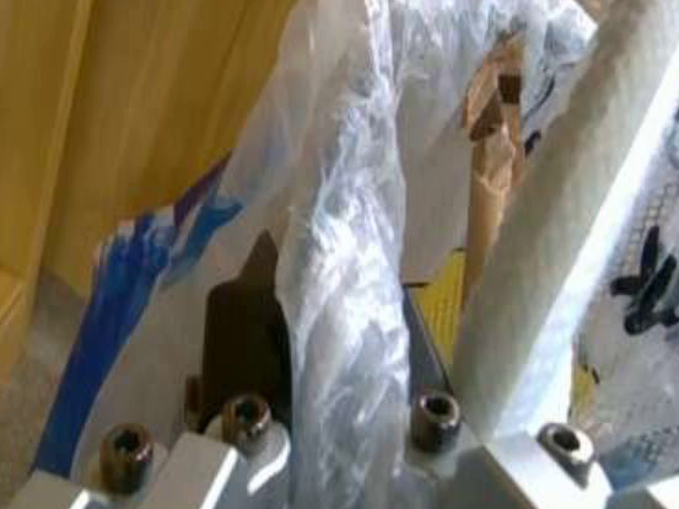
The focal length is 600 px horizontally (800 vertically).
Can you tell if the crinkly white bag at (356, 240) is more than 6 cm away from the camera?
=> yes
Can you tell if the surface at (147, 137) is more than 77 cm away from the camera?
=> no
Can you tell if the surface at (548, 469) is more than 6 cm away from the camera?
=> yes
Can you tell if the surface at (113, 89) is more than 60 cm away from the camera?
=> no
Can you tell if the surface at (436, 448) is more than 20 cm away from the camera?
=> no
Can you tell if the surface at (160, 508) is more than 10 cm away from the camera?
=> no
